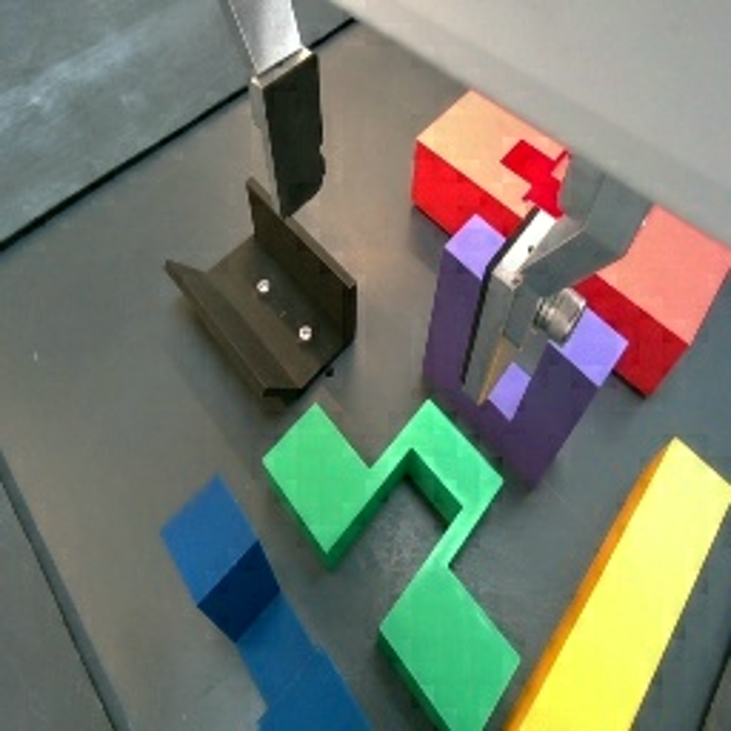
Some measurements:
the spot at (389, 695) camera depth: 24.6 cm
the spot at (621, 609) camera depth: 23.1 cm
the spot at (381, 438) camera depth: 31.3 cm
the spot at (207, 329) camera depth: 35.1 cm
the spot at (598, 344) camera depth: 22.5 cm
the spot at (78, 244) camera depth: 39.0 cm
